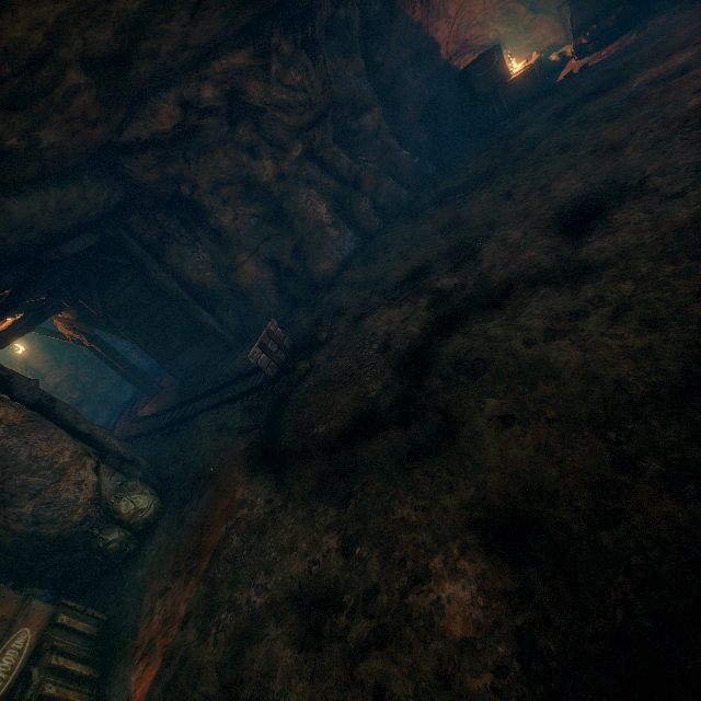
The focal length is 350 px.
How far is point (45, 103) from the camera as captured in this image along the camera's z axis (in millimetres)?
4527

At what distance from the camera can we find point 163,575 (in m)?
4.16

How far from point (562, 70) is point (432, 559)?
13949mm

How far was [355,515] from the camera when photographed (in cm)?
310

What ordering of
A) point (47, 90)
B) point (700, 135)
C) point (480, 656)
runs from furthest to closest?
point (47, 90) > point (700, 135) > point (480, 656)

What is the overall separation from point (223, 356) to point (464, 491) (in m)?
8.68

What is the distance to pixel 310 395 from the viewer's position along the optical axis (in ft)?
16.0

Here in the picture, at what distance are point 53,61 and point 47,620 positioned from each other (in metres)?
6.20

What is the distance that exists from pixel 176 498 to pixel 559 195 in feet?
23.5

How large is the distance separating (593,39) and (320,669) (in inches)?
560

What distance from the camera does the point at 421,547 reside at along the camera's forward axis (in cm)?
250

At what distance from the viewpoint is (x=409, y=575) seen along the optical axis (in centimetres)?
238

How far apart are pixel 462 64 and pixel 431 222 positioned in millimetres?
8931

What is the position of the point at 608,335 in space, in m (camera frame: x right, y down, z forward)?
(2.06, -0.12, 2.80)

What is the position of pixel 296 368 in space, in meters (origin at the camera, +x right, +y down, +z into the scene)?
(-0.86, 0.29, 5.54)

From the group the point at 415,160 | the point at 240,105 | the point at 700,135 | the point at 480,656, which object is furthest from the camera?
the point at 415,160

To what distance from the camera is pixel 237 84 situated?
24.4 ft

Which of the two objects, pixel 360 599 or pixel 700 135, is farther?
pixel 700 135

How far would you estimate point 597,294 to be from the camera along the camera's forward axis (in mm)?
3193

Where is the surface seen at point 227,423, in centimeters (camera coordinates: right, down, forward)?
(-224, 132, 636)

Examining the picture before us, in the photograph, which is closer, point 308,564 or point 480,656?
point 480,656

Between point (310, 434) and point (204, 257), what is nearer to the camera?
point (310, 434)

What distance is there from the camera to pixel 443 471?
2889 millimetres
